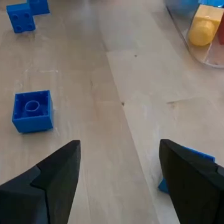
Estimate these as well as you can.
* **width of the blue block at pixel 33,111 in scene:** 3.5 centimetres
